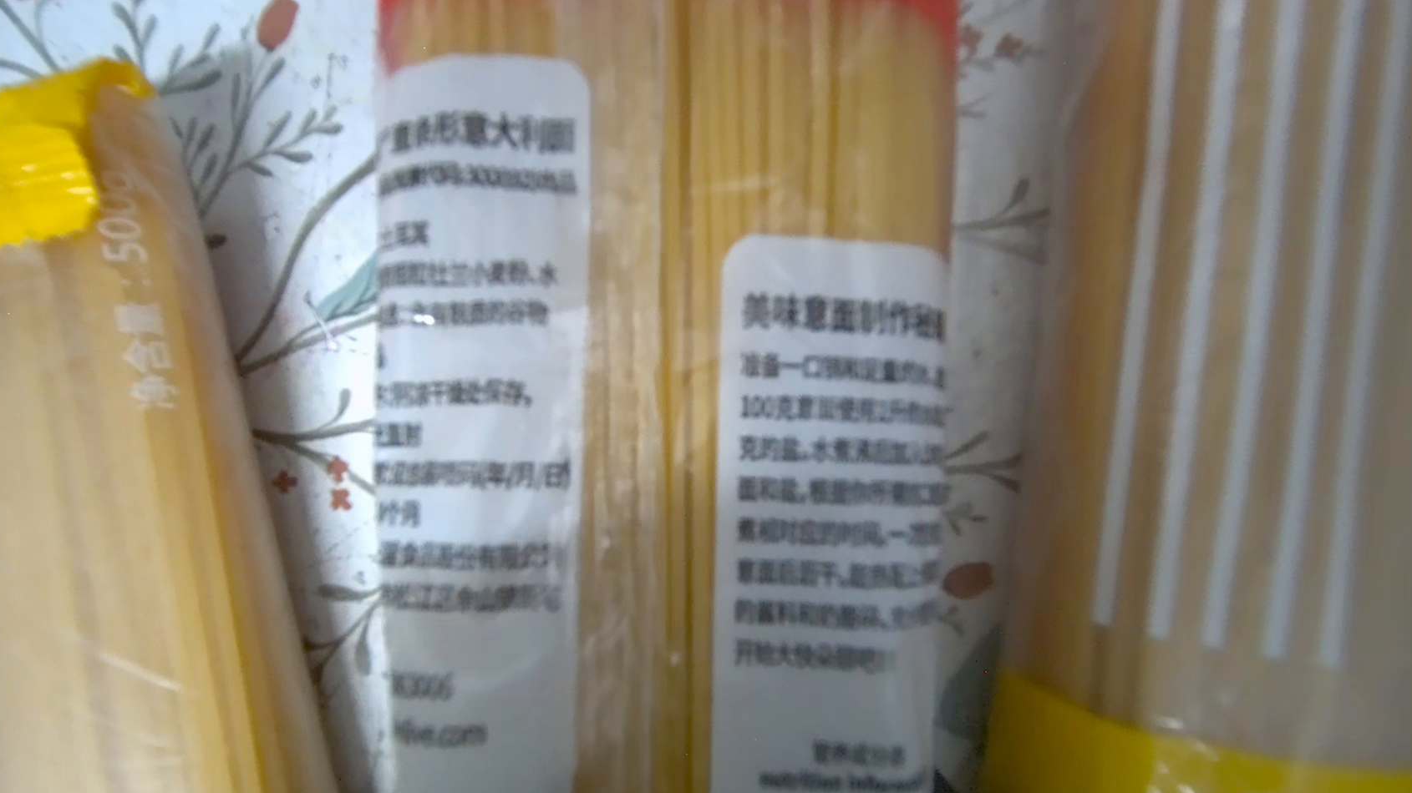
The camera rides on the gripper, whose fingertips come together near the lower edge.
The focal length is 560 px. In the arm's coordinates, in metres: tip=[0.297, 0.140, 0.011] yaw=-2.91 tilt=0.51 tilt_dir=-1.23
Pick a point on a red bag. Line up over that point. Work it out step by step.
Red bag: at (659, 394)
Spot straight below the gripper: (680, 768)
Gap right in the image ≈ 0.000 m
Gap up in the image ≈ 0.056 m
Image right, in the arm's axes = (cos(yaw), sin(yaw)) = (cos(-2.91), sin(-2.91)) = (-0.973, -0.230)
Image up, in the arm's axes = (-sin(yaw), cos(yaw)) = (0.230, -0.973)
Move = gap right * image right + gap up * image up = 0.000 * (-0.973, -0.230) + 0.056 * (0.230, -0.973) = (0.013, -0.054) m
New position = tip + move = (0.297, 0.140) + (0.013, -0.054) = (0.310, 0.086) m
Length of the move = sqrt(0.013^2 + (-0.054)^2) = 0.056 m
Lined up to begin with (within 0.02 m)? 0.056 >= 0.02, so no
